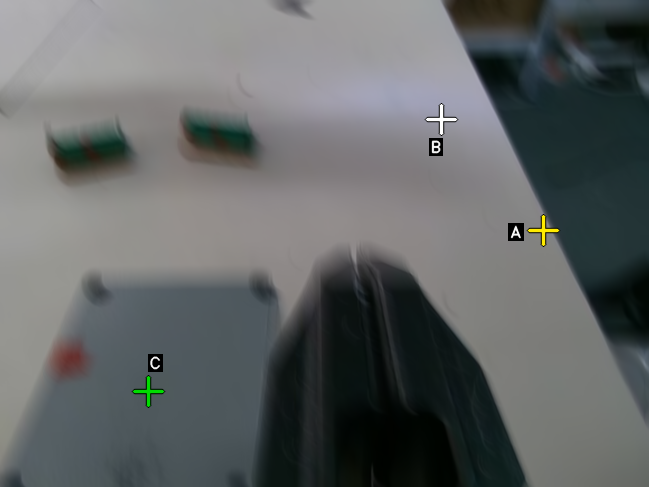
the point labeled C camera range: 5 in.
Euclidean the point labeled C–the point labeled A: 9 in.
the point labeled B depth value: 13 in.
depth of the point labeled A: 10 in.
